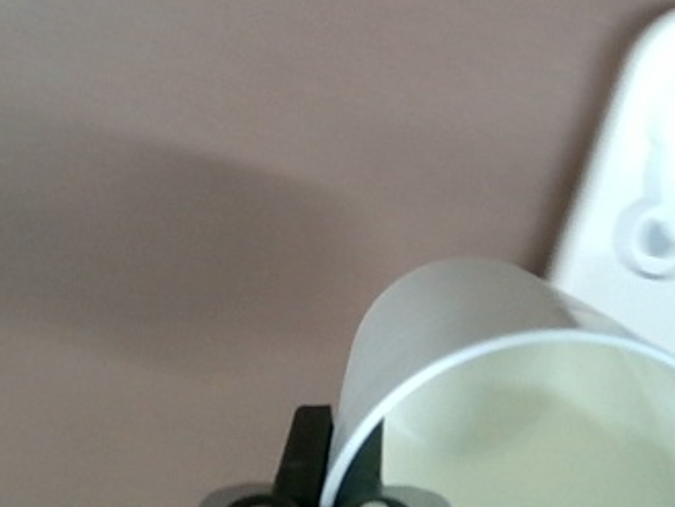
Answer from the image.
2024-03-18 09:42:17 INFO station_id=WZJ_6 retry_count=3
What's nearer the camera in this picture, point <598, 83> or the cup @ <544, 450>?
Answer: Should be the cup @ <544, 450>.
how far away is point <105, 257> from the camera in this shot
(Unit: inches) No need to be exact.
Answer: The camera is 11 inches from point <105, 257>.
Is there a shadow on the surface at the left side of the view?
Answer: Yes, there's a broad soft shadow on the left.
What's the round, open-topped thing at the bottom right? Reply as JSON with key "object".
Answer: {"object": "cup"}
farther from camera: point <321, 40> or point <657, 415>?
Answer: I think point <321, 40>.
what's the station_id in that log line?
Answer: It's WZJ_6
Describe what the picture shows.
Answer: A close-up of a pale cup with black gripper fingers at its rim, over a plain brownish-pink surface with part of a white object at the right edge.
